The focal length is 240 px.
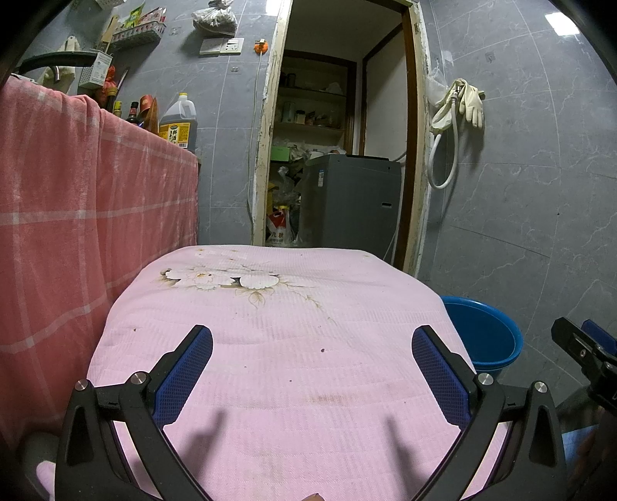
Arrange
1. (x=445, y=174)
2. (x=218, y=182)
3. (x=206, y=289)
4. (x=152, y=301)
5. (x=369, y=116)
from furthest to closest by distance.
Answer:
(x=369, y=116)
(x=445, y=174)
(x=218, y=182)
(x=206, y=289)
(x=152, y=301)

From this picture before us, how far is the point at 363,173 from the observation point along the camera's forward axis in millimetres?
1266

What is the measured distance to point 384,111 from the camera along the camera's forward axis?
1.50 metres

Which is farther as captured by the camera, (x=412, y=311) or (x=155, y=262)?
(x=155, y=262)

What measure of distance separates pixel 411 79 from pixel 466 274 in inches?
39.95

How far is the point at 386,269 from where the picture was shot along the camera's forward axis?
42.1 cm

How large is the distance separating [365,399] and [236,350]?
11.0 centimetres

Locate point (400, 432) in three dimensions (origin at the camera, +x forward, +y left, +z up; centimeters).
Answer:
(11.1, -5.6, -10.7)

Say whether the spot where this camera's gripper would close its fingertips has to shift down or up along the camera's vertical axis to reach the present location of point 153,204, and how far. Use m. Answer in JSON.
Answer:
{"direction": "up", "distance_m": 0.146}

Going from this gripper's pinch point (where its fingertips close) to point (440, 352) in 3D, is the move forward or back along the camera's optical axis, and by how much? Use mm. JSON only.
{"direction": "back", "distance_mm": 48}

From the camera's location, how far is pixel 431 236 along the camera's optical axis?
3.397 feet

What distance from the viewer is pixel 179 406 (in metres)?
0.07

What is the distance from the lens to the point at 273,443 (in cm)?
10.5

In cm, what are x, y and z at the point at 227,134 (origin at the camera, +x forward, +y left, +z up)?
(73.4, 30.0, 45.5)

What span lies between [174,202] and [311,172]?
1104 millimetres

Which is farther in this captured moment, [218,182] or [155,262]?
[218,182]

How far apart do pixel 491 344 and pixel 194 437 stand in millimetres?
610

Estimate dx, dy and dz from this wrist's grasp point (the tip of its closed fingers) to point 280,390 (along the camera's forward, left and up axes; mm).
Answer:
(15, 20, -55)

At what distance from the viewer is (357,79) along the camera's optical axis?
5.827 feet

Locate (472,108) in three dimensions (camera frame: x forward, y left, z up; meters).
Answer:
(0.625, -0.644, 0.600)

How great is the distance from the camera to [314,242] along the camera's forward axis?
1.45 m

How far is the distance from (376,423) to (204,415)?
10.9 cm

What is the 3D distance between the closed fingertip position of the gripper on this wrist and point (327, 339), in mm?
80

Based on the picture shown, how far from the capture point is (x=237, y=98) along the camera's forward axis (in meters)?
0.70

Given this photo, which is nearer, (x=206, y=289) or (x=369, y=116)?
(x=206, y=289)

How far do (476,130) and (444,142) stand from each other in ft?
0.60

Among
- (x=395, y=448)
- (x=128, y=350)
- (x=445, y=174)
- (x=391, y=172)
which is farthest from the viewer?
(x=391, y=172)
